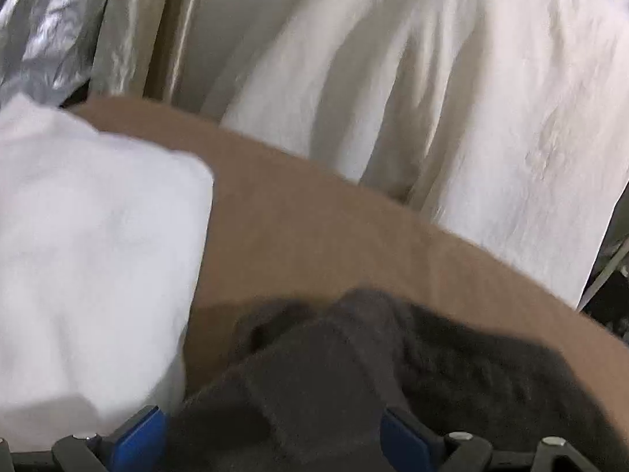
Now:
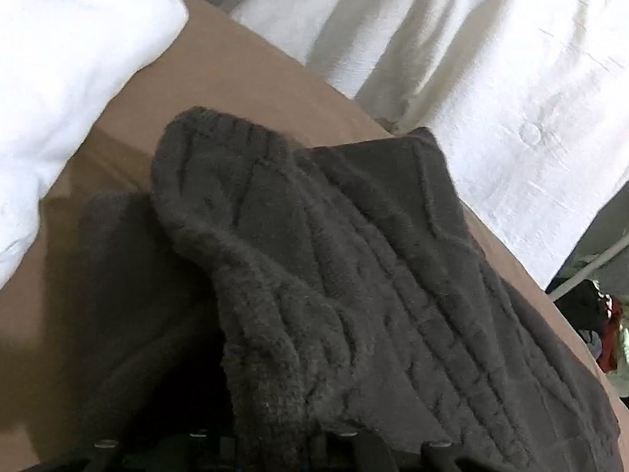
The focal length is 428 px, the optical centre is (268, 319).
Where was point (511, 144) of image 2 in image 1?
[521, 177]
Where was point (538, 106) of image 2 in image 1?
[536, 133]
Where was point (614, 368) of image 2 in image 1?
out of view
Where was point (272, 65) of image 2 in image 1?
[294, 181]
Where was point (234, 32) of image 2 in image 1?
[246, 150]
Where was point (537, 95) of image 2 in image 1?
[534, 122]
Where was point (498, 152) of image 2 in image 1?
[511, 189]
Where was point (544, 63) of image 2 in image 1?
[534, 88]
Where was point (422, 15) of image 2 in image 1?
[411, 74]
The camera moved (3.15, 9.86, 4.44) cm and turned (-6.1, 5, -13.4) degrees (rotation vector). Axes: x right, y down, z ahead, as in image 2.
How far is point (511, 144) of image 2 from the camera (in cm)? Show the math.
Match in image 1: (521, 177)
Lens distortion: too large to triangulate
Estimated depth ~ 67.3 cm
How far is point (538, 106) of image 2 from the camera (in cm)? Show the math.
Match in image 1: (536, 133)
Lens distortion: too large to triangulate
Estimated depth ~ 61.8 cm
